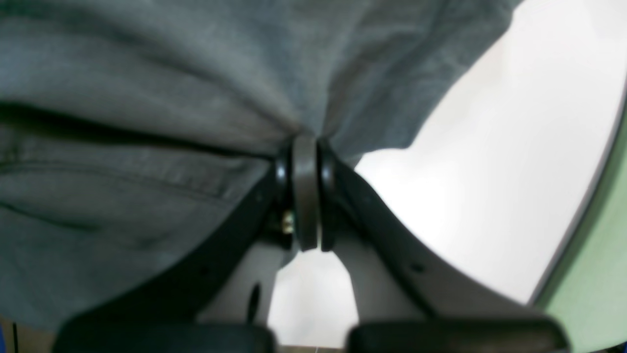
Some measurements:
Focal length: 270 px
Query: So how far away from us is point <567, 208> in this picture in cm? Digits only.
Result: 16.9
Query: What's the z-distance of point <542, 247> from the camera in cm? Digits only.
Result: 17.5
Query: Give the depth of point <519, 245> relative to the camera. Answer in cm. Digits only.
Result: 16.7
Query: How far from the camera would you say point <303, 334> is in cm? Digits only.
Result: 13.9
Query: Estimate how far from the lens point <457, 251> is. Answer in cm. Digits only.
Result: 15.4
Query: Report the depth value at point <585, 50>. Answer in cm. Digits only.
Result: 13.8
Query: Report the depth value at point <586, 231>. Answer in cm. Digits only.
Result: 18.2
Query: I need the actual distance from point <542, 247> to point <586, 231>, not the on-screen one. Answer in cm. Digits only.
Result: 4.0
